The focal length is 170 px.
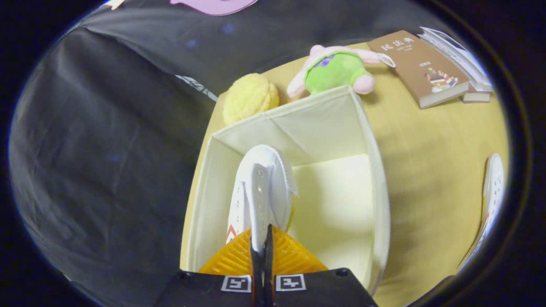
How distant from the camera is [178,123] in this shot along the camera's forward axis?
67.3 centimetres

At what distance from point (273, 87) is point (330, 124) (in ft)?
0.84

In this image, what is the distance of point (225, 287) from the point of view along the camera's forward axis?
0.05 m

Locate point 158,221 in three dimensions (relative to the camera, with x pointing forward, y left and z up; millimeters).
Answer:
(518, 457, -307)

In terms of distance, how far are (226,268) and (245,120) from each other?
17.2 centimetres

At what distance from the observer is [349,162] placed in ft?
0.84

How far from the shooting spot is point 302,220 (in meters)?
0.26

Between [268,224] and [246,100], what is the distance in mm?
326

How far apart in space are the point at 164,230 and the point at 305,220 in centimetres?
60.8

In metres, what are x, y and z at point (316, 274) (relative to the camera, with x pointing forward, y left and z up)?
(0.062, -0.023, -0.068)

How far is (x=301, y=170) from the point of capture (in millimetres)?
301

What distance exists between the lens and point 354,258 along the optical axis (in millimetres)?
192

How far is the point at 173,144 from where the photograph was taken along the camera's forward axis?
0.64 m

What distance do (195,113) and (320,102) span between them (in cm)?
75.2

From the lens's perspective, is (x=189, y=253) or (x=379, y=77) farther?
(x=379, y=77)

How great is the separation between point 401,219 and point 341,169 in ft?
0.46

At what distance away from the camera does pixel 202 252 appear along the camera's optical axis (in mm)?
166

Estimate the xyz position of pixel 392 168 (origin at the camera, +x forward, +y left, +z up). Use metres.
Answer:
(0.229, -0.196, -0.024)

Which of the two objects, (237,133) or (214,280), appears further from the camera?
(237,133)

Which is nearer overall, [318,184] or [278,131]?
[278,131]

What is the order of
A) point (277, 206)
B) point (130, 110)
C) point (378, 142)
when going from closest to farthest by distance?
1. point (277, 206)
2. point (378, 142)
3. point (130, 110)

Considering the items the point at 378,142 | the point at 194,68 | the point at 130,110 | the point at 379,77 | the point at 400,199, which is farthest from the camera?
the point at 194,68

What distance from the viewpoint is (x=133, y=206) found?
17.72 inches
